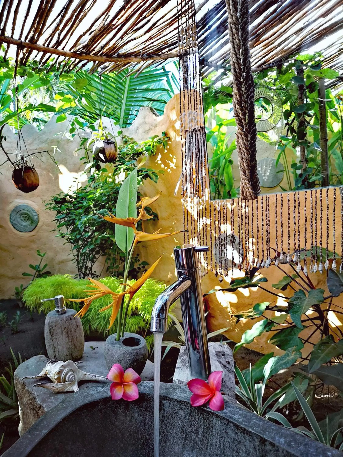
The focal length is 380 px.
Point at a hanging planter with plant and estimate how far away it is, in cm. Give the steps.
Location: (25, 176)
Edge pixels: (20, 157), (30, 191)
Size in the image = sqrt((30 - 20)**2 + (191 - 157)**2) = 35 px
Actual size ~ 15.1 cm
Distance from the camera = focal length * actual size / size in the image = 380 * 15.1 / 35 = 163.9 cm
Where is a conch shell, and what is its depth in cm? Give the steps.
Location: (63, 376)
Edge pixels: (23, 378), (106, 378)
Size in the image = 106 - 23 = 83 px
Actual size ~ 17.8 cm
Distance from the camera = focal length * actual size / size in the image = 380 * 17.8 / 83 = 81.5 cm
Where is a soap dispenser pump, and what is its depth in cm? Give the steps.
Location: (63, 332)
Edge pixels: (56, 295), (68, 359)
Size in the image = sqrt((68 - 56)**2 + (359 - 295)**2) = 65 px
Actual size ~ 16.2 cm
Distance from the camera = focal length * actual size / size in the image = 380 * 16.2 / 65 = 94.7 cm
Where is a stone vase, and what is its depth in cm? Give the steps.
Location: (126, 352)
Edge pixels: (104, 348), (147, 355)
Size in the image = sqrt((147 - 104)**2 + (355 - 348)**2) = 44 px
Actual size ~ 9.7 cm
Distance from the camera = focal length * actual size / size in the image = 380 * 9.7 / 44 = 83.8 cm
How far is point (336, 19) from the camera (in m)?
0.745
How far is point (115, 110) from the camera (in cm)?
220.3
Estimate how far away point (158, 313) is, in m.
0.495
